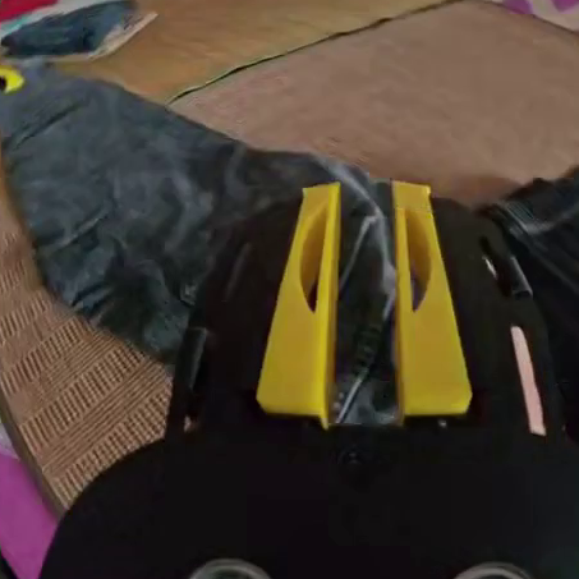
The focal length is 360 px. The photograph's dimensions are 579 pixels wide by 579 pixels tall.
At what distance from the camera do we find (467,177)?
701 mm

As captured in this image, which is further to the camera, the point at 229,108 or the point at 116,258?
the point at 229,108

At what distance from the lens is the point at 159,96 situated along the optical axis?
88.0 cm

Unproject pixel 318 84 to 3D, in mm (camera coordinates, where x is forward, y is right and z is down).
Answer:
(915, 66, -577)

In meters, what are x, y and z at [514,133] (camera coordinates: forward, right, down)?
(0.783, 0.610, -0.405)

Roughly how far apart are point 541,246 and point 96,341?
686 mm

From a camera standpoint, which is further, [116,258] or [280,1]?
[280,1]

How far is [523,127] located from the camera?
80.0cm

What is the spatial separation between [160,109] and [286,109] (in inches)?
12.91

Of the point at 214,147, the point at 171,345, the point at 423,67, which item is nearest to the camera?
the point at 171,345

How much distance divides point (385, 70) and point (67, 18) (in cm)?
128.8

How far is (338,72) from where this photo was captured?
0.953 meters

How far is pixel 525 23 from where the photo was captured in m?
1.322

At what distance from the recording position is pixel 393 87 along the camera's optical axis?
2.988 ft

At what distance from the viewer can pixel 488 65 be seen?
100.5cm

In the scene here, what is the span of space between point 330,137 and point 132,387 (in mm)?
650

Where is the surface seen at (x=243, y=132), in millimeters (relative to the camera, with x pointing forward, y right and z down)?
(792, -119, -358)

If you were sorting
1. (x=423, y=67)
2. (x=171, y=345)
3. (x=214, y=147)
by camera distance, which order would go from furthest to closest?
(x=423, y=67)
(x=214, y=147)
(x=171, y=345)

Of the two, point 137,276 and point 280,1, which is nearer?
point 137,276

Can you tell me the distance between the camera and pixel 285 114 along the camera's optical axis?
0.833 m

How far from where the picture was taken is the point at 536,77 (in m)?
0.965

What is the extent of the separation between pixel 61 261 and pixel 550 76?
1.645 m

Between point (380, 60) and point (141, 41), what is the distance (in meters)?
0.921
